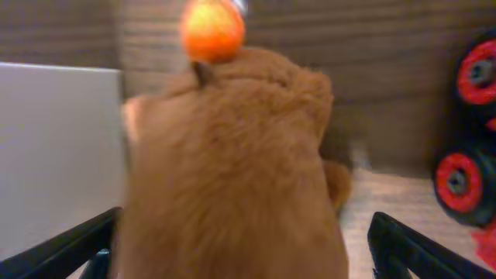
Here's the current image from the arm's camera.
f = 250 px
How far should you strafe to line up with the red toy car at (469, 155)? A rough figure will do. right by 84 millimetres
What distance is the plush at (232, 178) from the robot's fingertips? A rough figure will do. 24 millimetres
How far does the hand have to reach forward to get level with the red toy car at (469, 155)? A rough figure will do. 11 millimetres
wrist camera vertical offset from the tool axis to the red toy car at (469, 155)
A rough figure will do. up by 26 millimetres
